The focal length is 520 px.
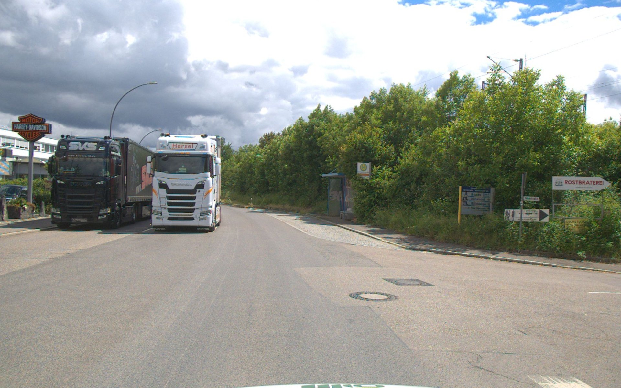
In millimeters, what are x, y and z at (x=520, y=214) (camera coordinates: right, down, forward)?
(7492, 828, 19098)

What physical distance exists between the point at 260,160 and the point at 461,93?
1605 inches

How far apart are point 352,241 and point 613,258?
878 cm

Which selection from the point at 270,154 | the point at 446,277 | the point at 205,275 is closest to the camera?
the point at 205,275

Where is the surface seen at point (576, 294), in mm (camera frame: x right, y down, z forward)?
(5015, 1892, 10043)

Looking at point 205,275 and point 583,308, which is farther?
point 205,275

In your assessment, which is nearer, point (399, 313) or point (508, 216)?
point (399, 313)

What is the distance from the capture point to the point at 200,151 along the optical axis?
21.5 meters

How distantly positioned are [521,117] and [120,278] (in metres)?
17.2

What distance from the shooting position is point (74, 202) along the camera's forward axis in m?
21.8

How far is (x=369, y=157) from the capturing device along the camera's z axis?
3089 cm

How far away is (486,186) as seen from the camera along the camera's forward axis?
21293 mm

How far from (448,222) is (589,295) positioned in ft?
36.1

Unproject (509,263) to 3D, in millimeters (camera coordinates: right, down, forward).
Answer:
(5773, 2062, 15513)

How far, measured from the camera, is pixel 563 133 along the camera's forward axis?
21.6m

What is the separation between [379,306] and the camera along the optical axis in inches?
295

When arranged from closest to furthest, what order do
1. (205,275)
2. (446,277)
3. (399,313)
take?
(399,313) → (205,275) → (446,277)

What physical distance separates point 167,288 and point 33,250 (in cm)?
741

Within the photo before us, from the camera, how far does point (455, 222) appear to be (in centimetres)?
2049

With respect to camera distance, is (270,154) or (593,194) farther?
(270,154)

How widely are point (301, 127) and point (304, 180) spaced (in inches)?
184

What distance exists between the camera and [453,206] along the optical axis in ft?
73.1

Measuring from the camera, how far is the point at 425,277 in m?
10.8
